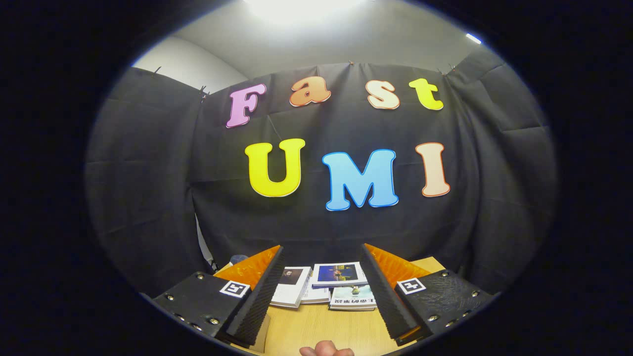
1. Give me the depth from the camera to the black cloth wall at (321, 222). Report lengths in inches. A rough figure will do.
31
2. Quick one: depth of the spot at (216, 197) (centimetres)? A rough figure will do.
89
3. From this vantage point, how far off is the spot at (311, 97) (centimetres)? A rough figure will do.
82
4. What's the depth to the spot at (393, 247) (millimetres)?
729
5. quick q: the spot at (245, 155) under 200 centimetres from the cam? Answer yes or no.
yes
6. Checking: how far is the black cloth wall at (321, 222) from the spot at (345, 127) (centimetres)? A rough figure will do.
57
